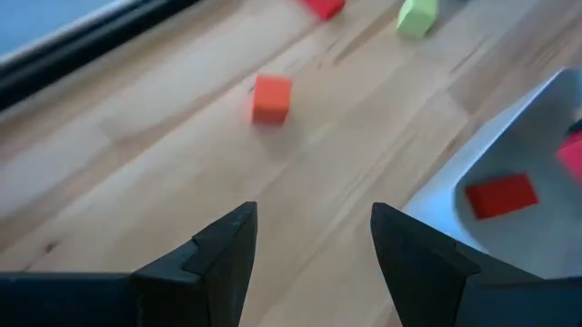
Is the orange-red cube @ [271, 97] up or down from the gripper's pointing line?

Go up.

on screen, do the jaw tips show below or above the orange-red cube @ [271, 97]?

In the picture, the jaw tips are below the orange-red cube @ [271, 97].

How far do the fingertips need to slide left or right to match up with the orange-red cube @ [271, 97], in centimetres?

Probably 2.8 centimetres to the left.

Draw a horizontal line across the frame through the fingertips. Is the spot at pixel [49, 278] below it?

Yes.

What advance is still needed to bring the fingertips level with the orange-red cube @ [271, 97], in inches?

Looks like 5.8 inches.

